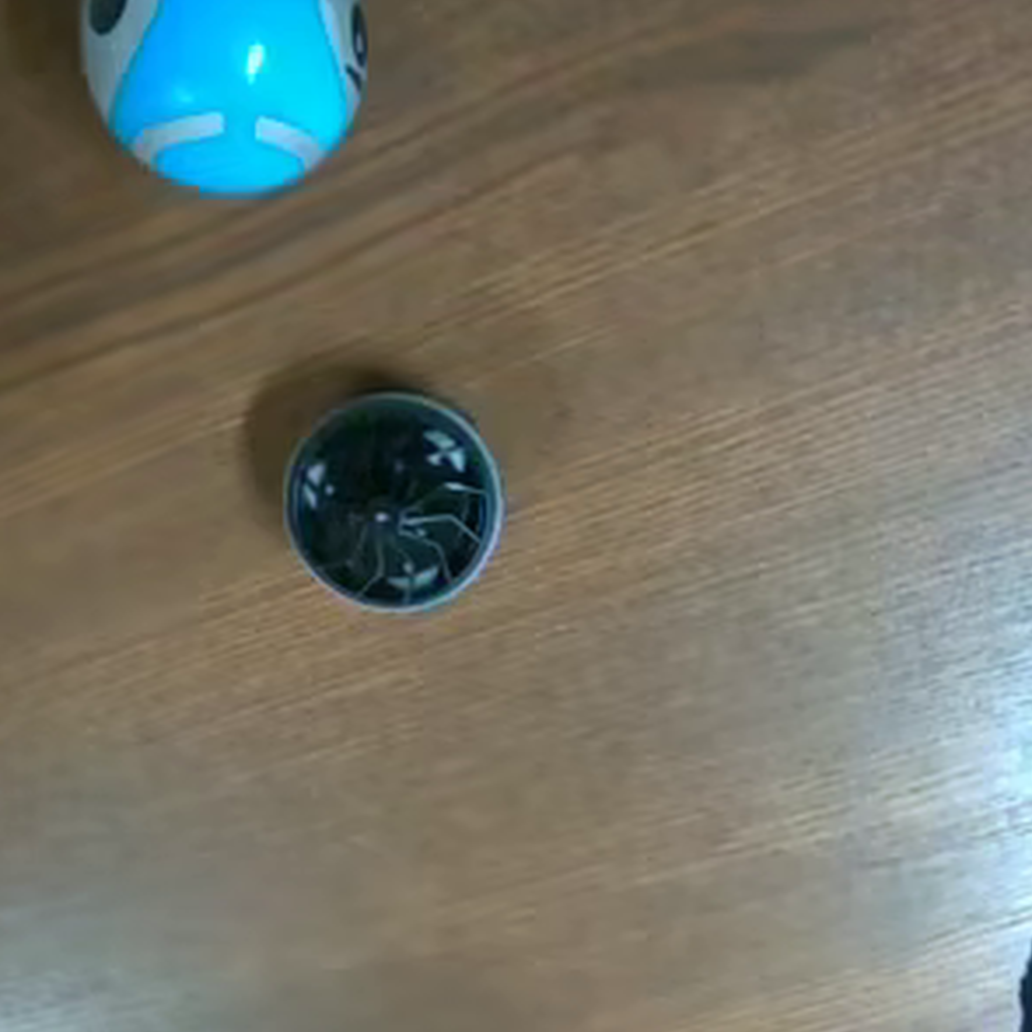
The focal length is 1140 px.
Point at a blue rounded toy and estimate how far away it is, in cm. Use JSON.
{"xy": [225, 43], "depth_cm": 21.9}
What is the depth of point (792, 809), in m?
0.297
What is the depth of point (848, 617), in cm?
28.5
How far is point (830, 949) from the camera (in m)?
0.304
